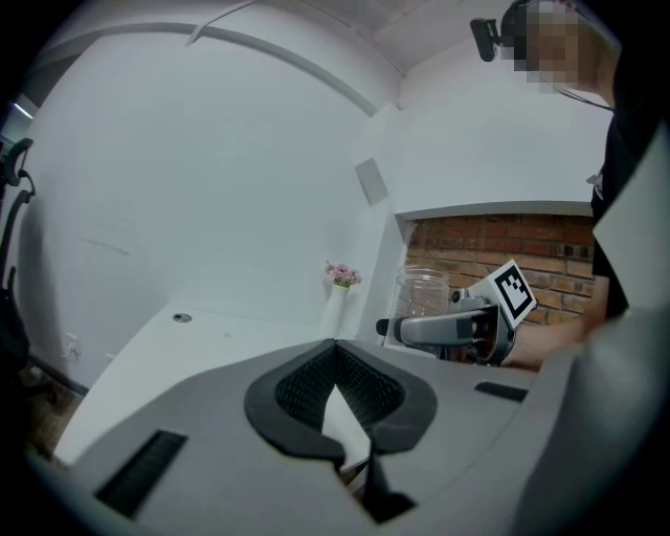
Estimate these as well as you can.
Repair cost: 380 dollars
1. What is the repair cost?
380 dollars
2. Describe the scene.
A gripper with black, textured fingers is in the foreground, in a room with white walls and a white table. On the table are a white vase of flowers and a clear container. On the right, a person in dark clothing holds a device with a black-and-white square marker, in front of a brick section of wall.
3. depth check: the spot at pixel (x=284, y=374) beyond the point at (x=421, y=297)? Return a boolean.
false
4. what is distance of the spot at pixel (x=463, y=185) to the camera
Round it.
around 48 cm
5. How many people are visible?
One person
6. Work out how far the spot at pixel (x=331, y=153) is from the camera's viewpoint. Round it.
around 69 cm
7. From the spot at pixel (x=331, y=153), how far is the point at (x=421, y=297)? Round it.
around 81 cm
